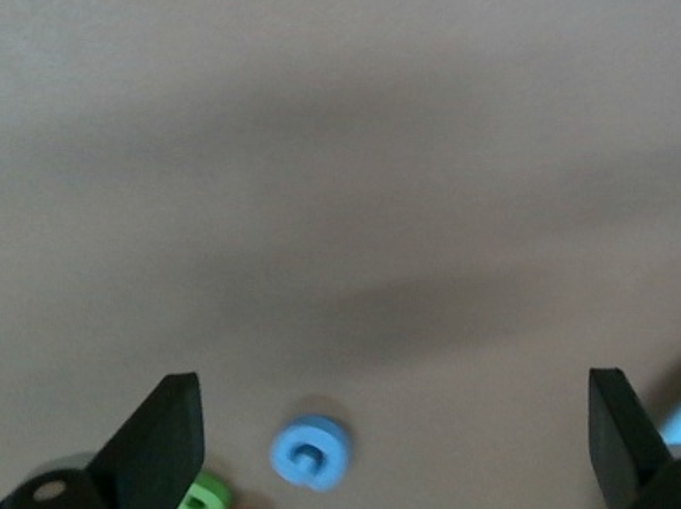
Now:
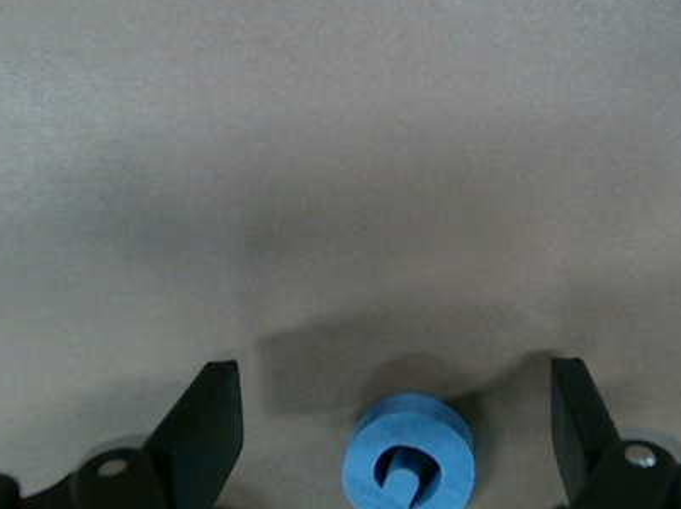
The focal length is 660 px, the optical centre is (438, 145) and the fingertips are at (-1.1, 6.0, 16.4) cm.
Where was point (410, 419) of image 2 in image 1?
[314, 432]
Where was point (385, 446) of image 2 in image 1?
[299, 444]
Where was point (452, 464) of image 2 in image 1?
[334, 456]
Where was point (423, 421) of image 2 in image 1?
[321, 434]
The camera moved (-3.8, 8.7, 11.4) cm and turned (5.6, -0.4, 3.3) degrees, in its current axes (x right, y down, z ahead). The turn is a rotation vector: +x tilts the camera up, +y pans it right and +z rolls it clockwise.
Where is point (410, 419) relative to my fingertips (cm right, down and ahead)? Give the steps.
Match in image 1: (314, 432)
Lens distortion: small
With the camera's turn undone = (314, 432) rotated by (-5.6, 0.4, -3.3) degrees = (332, 519)
Parallax in y = 519 - 419 = 100 px
Pixels from centre = 519 - 145 = 374 px
Depth = (focal length * move down - pixels from centre * move ahead) / parallax = (660 * 8.7 - 374 * 11.4) / 100 = (5742 - 4263.6) / 100 = 1478.4 / 100 = 14.8 cm
Right of the camera = (x - centre x) * depth / focal length = (410 - 438) * 14.8 / 660 = -0.6 cm
Down from the camera = (y - centre y) * depth / focal length = (419 - 145) * 14.8 / 660 = 6.1 cm
From the fingertips = (right, down, depth) - fingertips = (-0.6, 6.1, 14.8) - (-1.1, 6.0, 16.4) = (0.5, 0.1, -1.6) cm
Between the fingers? yes
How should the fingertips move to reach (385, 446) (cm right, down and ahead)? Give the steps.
Match in image 1: (299, 444)
Lens distortion: small
With the camera's turn undone = (299, 444) rotated by (-5.6, 0.4, -3.3) degrees = (317, 533)
Parallax in y = 533 - 446 = 87 px
Pixels from centre = 533 - 145 = 388 px
Depth = (focal length * move down - pixels from centre * move ahead) / parallax = (660 * 8.7 - 388 * 11.4) / 87 = (5742 - 4423.2) / 87 = 1318.8 / 87 = 15.2 cm
Right of the camera = (x - centre x) * depth / focal length = (385 - 438) * 15.2 / 660 = -1.2 cm
Down from the camera = (y - centre y) * depth / focal length = (446 - 145) * 15.2 / 660 = 6.9 cm
From the fingertips = (right, down, depth) - fingertips = (-1.2, 6.9, 15.2) - (-1.1, 6.0, 16.4) = (-0.1, 0.9, -1.2) cm
Between the fingers? yes
